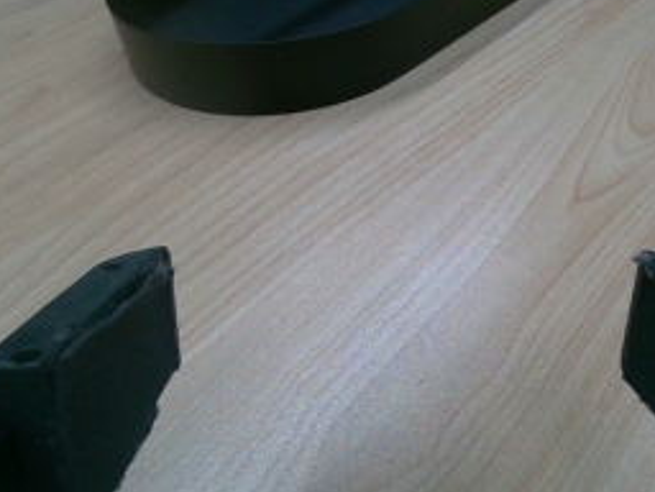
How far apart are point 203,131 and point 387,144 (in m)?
0.074

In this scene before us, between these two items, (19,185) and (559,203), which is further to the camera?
(19,185)

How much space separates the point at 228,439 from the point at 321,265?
5.8 centimetres

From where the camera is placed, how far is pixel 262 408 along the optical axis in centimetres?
13.9

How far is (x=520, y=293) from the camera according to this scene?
0.154 meters

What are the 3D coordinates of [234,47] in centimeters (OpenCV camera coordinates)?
(-3.4, -7.4, 20.7)

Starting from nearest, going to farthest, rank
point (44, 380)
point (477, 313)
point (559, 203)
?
point (44, 380), point (477, 313), point (559, 203)

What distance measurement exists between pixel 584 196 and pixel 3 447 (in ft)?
0.559

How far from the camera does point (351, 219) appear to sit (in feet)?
0.596

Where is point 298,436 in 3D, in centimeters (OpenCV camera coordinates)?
(-0.7, 4.6, 13.3)

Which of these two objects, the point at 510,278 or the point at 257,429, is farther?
the point at 510,278

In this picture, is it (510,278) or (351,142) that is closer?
(510,278)

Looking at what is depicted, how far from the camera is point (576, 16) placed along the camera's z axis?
0.261 meters

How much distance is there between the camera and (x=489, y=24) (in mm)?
263

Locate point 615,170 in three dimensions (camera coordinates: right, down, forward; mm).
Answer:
(98, -26, 185)

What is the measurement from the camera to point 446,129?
0.689ft

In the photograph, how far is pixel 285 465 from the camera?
0.422 ft

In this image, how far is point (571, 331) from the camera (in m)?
0.144

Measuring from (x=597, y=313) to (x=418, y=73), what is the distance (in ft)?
0.444

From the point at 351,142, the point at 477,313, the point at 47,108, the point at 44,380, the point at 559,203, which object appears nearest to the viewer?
the point at 44,380

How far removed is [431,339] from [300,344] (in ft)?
0.115

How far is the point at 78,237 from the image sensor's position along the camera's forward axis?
18.9 centimetres

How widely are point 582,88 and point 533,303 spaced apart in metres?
0.114
